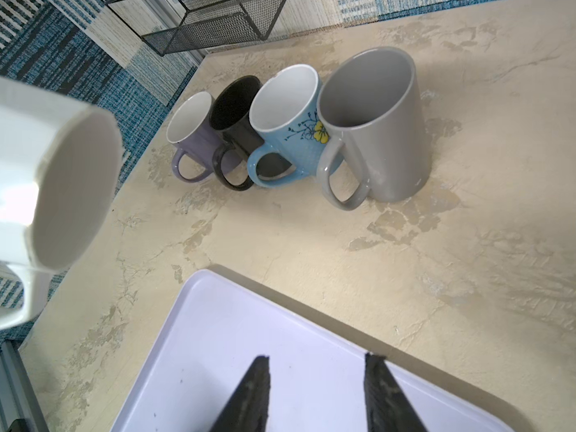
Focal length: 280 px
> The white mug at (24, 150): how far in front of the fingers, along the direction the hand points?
About 4.6 centimeters.
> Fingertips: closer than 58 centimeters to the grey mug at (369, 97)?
Yes.
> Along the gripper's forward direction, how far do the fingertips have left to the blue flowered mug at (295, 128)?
About 21.2 centimeters.
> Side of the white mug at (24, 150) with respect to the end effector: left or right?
Left.
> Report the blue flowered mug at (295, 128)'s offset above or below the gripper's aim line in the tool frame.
Up 3.8 centimeters.
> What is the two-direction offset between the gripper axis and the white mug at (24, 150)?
Left 11.1 centimeters, then up 6.1 centimeters.
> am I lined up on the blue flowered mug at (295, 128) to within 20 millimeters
No.
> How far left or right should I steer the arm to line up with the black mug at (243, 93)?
Left 9.3 centimeters.
